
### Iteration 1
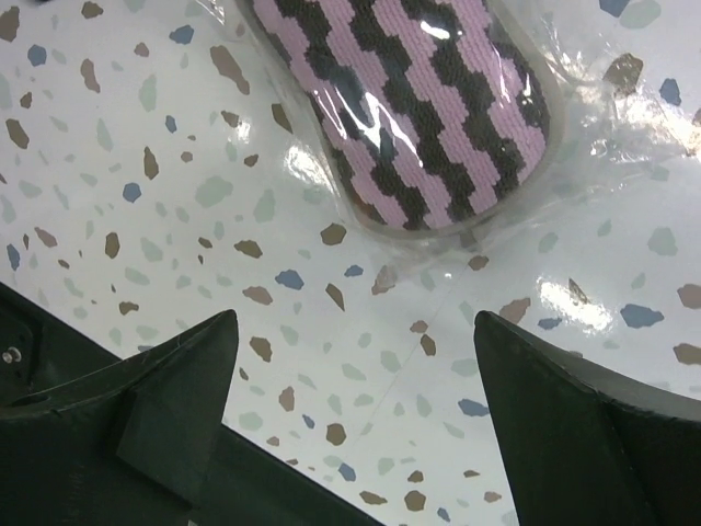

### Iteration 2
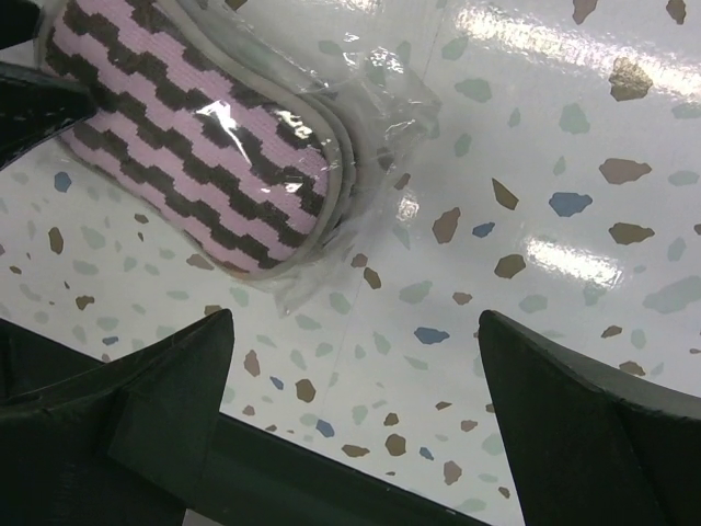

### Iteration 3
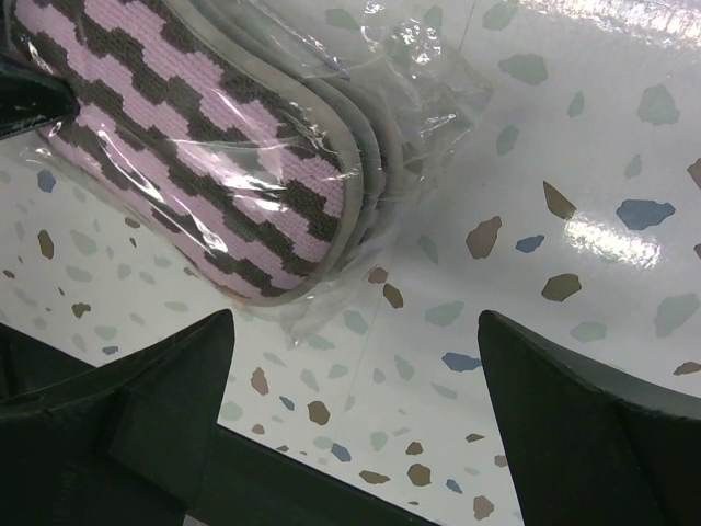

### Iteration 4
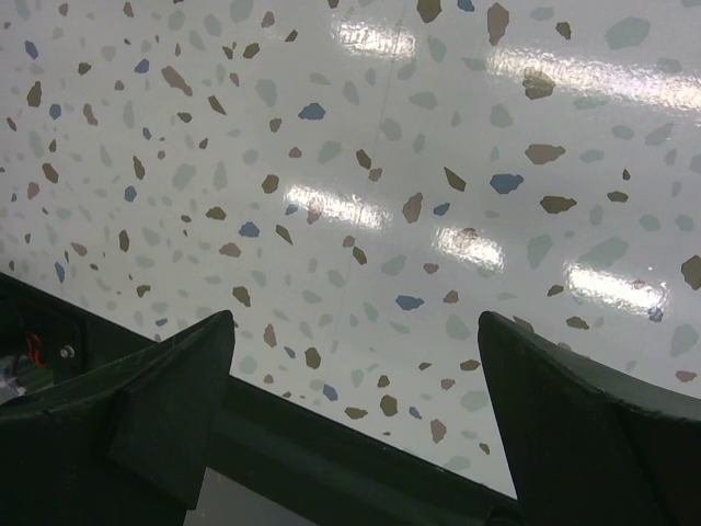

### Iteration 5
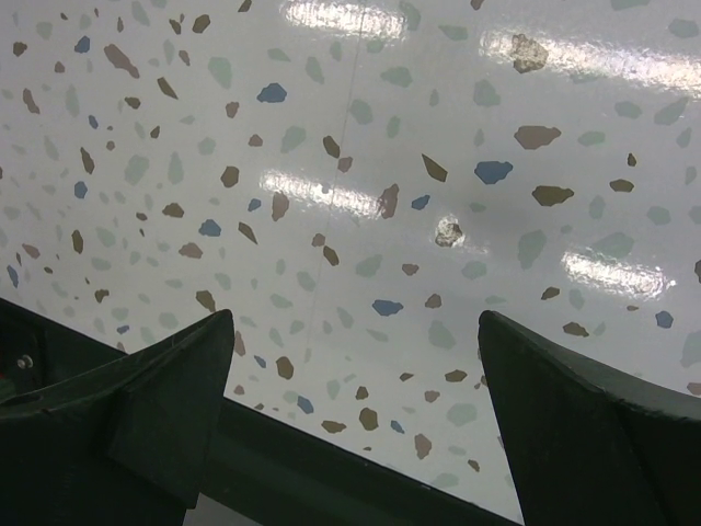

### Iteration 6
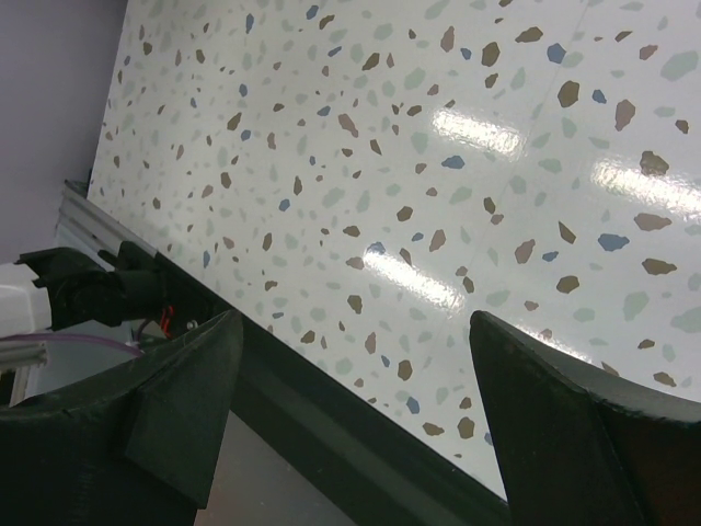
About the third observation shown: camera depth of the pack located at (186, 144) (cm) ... 14.2
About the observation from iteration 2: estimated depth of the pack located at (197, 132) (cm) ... 17.8
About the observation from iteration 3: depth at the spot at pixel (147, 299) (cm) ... 26.4
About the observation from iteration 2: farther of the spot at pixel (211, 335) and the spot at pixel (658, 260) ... spot at pixel (658, 260)
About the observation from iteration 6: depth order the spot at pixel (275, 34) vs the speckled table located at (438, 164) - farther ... spot at pixel (275, 34)
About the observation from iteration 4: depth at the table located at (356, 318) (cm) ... 32.4
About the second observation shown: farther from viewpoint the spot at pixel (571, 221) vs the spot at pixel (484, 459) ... spot at pixel (484, 459)
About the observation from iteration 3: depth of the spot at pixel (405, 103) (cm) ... 17.2
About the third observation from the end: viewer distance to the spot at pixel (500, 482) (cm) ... 31.9
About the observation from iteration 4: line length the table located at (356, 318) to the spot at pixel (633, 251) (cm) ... 18.4
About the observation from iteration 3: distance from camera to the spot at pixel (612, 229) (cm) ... 16.8
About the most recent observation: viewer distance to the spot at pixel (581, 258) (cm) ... 31.4
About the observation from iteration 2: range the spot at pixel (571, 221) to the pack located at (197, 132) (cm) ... 17.7
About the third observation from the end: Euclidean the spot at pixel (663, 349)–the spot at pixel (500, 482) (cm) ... 15.0
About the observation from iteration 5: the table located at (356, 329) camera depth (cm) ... 28.5
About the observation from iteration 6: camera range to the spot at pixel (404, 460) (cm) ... 38.9
